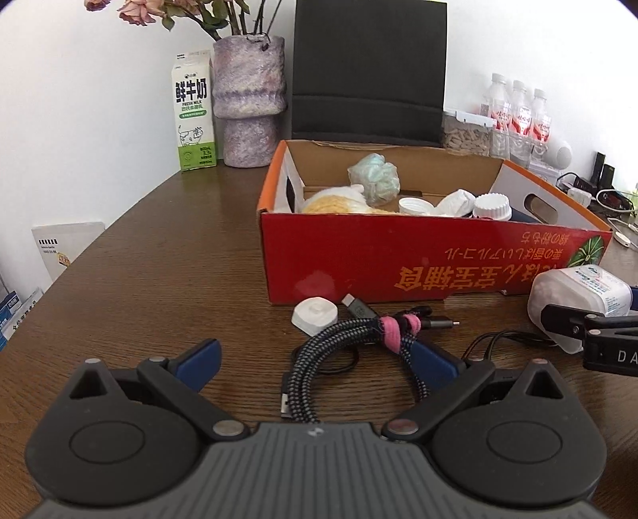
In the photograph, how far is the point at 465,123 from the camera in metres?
0.44

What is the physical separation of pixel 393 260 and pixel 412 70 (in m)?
0.40

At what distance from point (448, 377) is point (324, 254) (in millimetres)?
106

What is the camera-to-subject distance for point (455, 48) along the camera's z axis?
439mm

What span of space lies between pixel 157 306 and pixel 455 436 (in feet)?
0.71

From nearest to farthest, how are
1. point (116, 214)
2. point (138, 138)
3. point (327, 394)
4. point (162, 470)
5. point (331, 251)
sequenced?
point (162, 470), point (327, 394), point (331, 251), point (138, 138), point (116, 214)

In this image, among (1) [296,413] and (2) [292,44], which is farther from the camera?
(2) [292,44]

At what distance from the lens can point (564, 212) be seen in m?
0.25

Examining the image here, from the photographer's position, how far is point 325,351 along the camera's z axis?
0.15 meters

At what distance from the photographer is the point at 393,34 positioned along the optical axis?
0.36 meters

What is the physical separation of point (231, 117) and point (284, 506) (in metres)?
0.52

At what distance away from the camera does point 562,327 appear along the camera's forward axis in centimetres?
14.0

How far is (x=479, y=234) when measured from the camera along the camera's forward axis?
176mm

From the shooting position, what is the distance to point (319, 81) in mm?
420

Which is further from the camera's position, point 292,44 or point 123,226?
point 292,44

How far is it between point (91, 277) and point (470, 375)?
0.31m

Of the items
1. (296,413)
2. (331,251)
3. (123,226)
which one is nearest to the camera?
(296,413)

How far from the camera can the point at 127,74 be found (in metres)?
0.48

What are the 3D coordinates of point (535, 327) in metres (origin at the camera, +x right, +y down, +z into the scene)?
(0.172, 0.048, 0.184)

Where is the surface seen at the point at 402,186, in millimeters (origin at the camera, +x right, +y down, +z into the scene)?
(119, -112, 389)

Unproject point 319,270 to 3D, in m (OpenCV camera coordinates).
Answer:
(0.002, 0.002, 0.190)

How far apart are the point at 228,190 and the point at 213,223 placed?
0.353 ft
